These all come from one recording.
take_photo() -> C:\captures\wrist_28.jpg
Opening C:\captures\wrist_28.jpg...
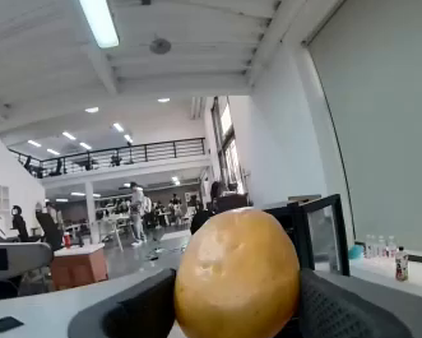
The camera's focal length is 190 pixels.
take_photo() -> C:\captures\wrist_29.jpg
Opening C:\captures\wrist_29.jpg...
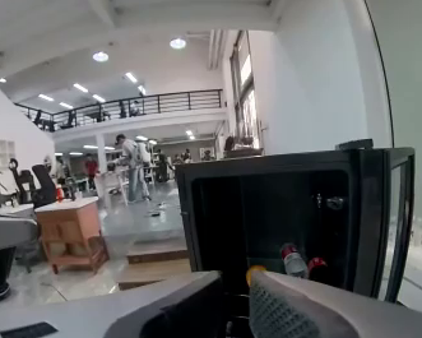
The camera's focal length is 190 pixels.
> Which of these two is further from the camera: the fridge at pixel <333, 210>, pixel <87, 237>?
pixel <87, 237>
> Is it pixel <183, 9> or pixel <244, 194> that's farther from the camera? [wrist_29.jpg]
pixel <183, 9>
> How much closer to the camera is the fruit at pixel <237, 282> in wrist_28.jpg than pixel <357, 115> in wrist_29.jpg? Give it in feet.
3.5 ft
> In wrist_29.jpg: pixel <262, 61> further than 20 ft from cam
no
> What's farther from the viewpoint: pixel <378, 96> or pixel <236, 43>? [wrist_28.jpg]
pixel <236, 43>
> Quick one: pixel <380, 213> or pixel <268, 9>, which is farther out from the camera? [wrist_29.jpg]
pixel <268, 9>
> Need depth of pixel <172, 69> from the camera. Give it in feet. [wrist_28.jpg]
8.9 ft
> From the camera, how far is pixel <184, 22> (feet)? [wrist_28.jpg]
6.2 ft
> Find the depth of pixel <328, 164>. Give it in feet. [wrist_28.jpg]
5.3 ft
